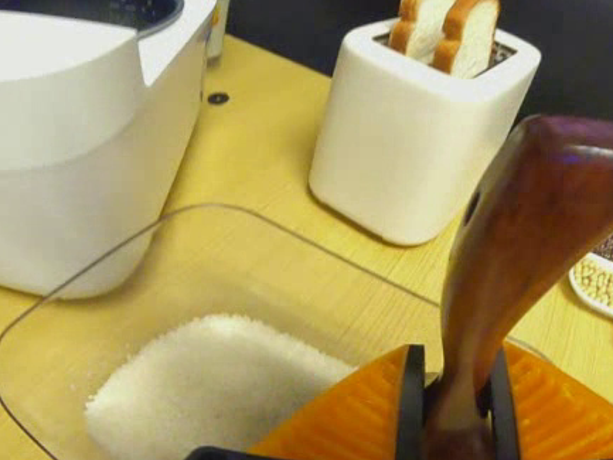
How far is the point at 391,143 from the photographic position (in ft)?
0.997

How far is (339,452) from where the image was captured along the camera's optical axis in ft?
0.306

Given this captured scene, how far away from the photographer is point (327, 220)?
0.389m

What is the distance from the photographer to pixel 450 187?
1.052ft

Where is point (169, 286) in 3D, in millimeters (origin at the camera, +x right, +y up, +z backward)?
(-101, -49, -318)

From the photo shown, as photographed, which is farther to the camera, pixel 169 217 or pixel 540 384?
pixel 169 217

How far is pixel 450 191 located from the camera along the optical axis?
12.78 inches

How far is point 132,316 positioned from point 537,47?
0.562 metres

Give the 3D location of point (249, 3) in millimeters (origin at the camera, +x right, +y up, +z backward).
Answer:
(-117, 404, -656)

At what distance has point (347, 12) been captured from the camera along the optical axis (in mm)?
586

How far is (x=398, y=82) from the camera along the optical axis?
0.273 meters

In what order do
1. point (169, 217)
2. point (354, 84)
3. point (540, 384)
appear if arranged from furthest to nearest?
point (169, 217)
point (354, 84)
point (540, 384)

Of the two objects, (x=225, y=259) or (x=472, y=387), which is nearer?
(x=472, y=387)

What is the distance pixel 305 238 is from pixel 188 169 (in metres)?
0.138

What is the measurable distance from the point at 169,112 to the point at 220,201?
11.9 centimetres

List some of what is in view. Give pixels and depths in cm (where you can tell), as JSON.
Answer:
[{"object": "brown wooden spoon", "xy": [535, 235], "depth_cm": 7.7}, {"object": "white toaster", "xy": [415, 122], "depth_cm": 28.2}, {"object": "clear container", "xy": [40, 334]}, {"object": "cooker", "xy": [26, 136]}]

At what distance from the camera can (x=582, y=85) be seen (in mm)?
476

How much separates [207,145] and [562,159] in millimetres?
417
